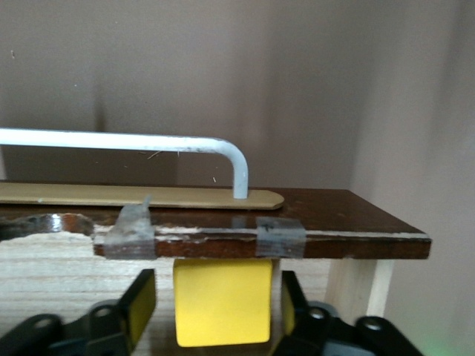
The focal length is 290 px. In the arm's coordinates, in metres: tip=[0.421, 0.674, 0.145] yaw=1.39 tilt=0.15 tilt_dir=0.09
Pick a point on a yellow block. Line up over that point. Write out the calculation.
Yellow block: pixel (221, 294)
Going straight down, the gripper lands at: (220, 283)
Offset right in the image ≈ 0.001 m
Offset up in the image ≈ 0.006 m, after correcting for the viewing angle (in raw pixels, the point is below the landing spot)
Image right, in the arm's axes = (cos(yaw), sin(yaw)) = (cos(1.39), sin(1.39)) = (0.180, 0.984)
Image up, in the arm's axes = (-sin(yaw), cos(yaw)) = (-0.984, 0.180)
Move = offset right · image right + offset up · image up = 0.001 · (0.180, 0.984) + 0.006 · (-0.984, 0.180) = (-0.006, 0.002) m
Target = tip + move = (0.421, 0.674) + (-0.006, 0.002) = (0.415, 0.676) m
Length of the move = √((-0.006)² + 0.002²) = 0.006 m
Already lined up (within 0.02 m)? 0.006 < 0.02, so yes
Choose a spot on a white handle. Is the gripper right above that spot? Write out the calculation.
White handle: pixel (10, 136)
Going straight down, the gripper lands at: (220, 283)
Offset right in the image ≈ -0.100 m
Offset up in the image ≈ 0.085 m
Image right, in the arm's axes = (cos(yaw), sin(yaw)) = (cos(1.39), sin(1.39)) = (0.180, 0.984)
Image up, in the arm's axes = (-sin(yaw), cos(yaw)) = (-0.984, 0.180)
Move = offset right · image right + offset up · image up = -0.100 · (0.180, 0.984) + 0.085 · (-0.984, 0.180) = (-0.102, -0.083) m
Target = tip + move = (0.421, 0.674) + (-0.102, -0.083) = (0.319, 0.591) m
Length of the move = √((-0.102)² + (-0.083)²) = 0.132 m
Lined up (within 0.02 m)? 0.132 ≥ 0.02, so no
